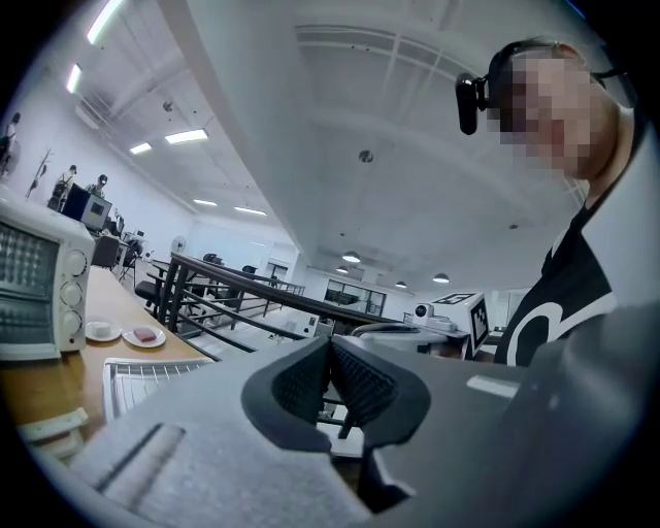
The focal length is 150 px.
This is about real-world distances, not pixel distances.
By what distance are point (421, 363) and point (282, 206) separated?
2.88 m

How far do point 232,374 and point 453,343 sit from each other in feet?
0.76

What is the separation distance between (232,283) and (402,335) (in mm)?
1007

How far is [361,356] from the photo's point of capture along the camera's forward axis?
0.08 meters

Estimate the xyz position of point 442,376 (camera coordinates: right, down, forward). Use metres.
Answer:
(0.048, 0.049, 0.049)

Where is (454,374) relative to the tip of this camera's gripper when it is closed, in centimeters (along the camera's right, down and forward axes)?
(4.6, -0.5, -6.2)

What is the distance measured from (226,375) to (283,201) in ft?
9.14

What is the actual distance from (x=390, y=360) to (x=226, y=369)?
81mm

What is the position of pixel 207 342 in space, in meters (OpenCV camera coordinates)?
(-1.404, 0.931, 1.423)

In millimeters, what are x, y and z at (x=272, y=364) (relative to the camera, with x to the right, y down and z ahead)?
(-28, 50, 67)

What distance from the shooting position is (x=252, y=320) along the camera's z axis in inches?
34.30

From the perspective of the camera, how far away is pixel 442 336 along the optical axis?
157mm

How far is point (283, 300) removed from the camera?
87.8cm

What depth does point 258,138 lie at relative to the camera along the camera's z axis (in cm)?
128.2

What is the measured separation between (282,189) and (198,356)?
2385 mm

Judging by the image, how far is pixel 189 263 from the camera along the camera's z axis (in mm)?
896

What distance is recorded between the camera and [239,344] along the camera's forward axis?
833 mm

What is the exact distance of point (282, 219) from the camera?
3.04 m

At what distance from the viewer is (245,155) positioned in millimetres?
1373
